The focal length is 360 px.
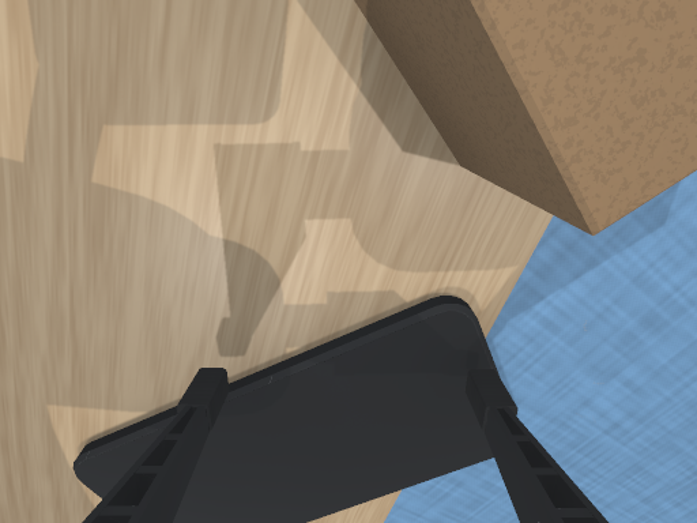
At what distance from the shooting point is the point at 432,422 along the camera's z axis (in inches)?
5.19

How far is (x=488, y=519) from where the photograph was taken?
0.174 meters

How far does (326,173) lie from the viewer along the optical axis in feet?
0.331

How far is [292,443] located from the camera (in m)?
0.133

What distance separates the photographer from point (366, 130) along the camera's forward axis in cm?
9.7

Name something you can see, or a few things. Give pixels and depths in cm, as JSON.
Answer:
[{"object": "phone", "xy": [328, 424], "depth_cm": 13.0}]

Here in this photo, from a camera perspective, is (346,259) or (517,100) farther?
(346,259)

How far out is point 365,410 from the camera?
5.03 inches

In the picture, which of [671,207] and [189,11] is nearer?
[189,11]

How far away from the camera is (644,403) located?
14.6cm

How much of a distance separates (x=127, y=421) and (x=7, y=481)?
0.205 ft

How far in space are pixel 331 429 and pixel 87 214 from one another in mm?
105

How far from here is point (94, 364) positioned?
12.4 cm

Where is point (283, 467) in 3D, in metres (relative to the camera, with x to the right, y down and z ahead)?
(-0.025, 0.079, 0.138)

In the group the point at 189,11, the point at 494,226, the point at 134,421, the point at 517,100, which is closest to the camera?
the point at 517,100

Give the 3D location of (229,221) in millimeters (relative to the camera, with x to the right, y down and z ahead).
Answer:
(-35, -12, 105)

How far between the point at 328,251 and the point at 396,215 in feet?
0.076

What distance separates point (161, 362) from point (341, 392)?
0.063 meters
